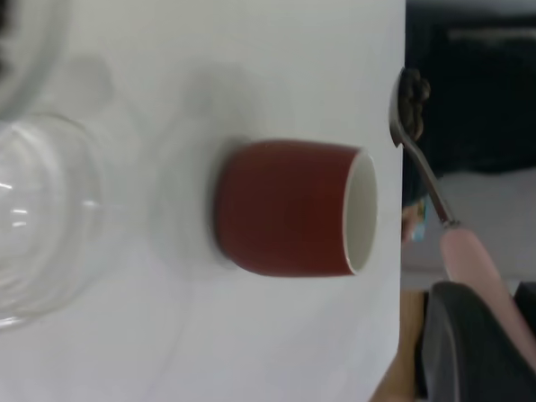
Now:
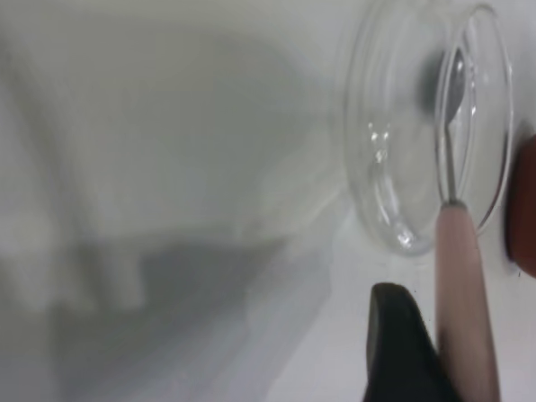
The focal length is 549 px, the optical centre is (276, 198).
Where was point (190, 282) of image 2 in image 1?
out of view
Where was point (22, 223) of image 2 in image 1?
out of view
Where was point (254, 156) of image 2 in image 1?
out of view
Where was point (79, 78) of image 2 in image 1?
out of view
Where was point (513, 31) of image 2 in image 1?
[184, 73]
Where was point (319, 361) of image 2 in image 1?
out of view
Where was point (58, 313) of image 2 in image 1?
out of view
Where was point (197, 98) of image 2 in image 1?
out of view
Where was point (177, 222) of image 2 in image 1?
out of view
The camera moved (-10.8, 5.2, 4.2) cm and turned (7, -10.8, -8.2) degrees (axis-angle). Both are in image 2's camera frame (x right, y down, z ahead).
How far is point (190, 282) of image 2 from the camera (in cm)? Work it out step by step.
Same point in image 1: out of view, so can't triangulate
Depth by eye: about 11.7 cm
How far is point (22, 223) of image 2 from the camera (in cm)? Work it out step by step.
Same point in image 1: out of view, so can't triangulate
Depth by eye: about 8.6 cm
